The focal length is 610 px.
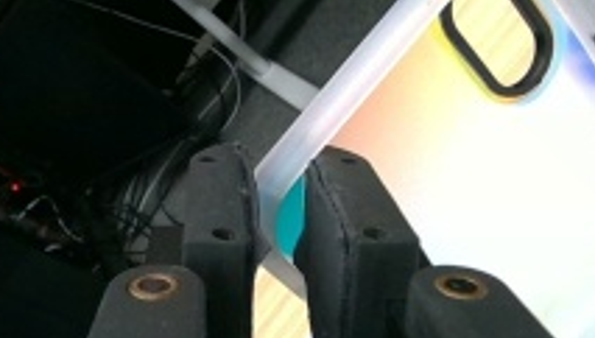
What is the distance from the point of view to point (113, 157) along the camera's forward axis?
1.696m

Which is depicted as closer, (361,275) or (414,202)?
(361,275)

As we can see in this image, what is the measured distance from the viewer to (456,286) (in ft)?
0.252

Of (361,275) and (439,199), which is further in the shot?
(439,199)

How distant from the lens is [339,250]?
8.4cm

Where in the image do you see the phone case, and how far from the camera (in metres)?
[540, 185], 0.136 metres

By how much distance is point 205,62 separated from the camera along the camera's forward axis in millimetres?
1831

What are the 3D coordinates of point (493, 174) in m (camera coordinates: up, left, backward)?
(-0.001, -0.041, -0.133)

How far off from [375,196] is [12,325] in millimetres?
1329

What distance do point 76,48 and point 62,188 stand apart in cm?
49.3

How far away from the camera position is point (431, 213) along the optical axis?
0.452 ft

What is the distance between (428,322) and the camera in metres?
0.070

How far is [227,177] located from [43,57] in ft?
4.846

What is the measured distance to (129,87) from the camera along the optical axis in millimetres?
1525

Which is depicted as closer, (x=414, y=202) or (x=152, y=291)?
(x=152, y=291)

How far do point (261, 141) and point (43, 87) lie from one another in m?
0.569

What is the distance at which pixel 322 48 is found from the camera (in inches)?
60.51

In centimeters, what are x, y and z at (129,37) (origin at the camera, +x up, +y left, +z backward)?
(36.3, 46.6, -165.7)
